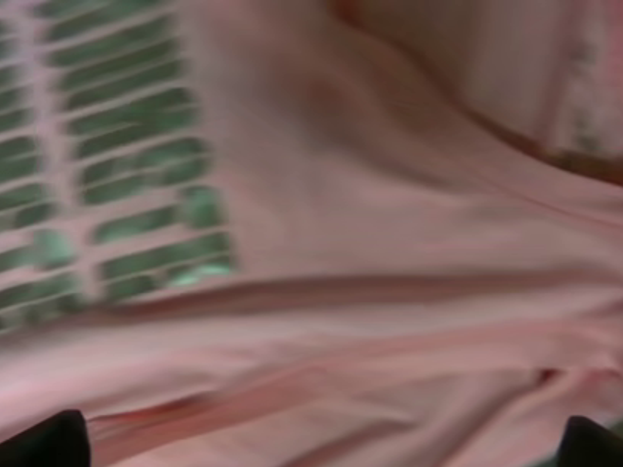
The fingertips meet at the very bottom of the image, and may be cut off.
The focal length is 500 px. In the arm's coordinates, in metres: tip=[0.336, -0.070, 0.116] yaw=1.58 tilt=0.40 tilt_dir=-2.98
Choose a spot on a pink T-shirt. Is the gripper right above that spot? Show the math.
Pink T-shirt: at (359, 290)
Spot straight below the gripper: (341, 343)
Gap right in the image ≈ 0.008 m
Gap up in the image ≈ 0.023 m
Image right, in the arm's axes = (cos(yaw), sin(yaw)) = (cos(1.58), sin(1.58)) = (-0.009, 1.000)
Image up, in the arm's axes = (-sin(yaw), cos(yaw)) = (-1.000, -0.009)
Move = gap right × image right + gap up × image up = 0.008 × (-0.009, 1.000) + 0.023 × (-1.000, -0.009) = (-0.023, 0.008) m
Goal = tip + move = (0.336, -0.070) + (-0.023, 0.008) = (0.313, -0.062) m
Length of the move = √((-0.023)² + 0.008²) = 0.024 m
Lined up (within 0.02 m)? 0.024 ≥ 0.02, so no
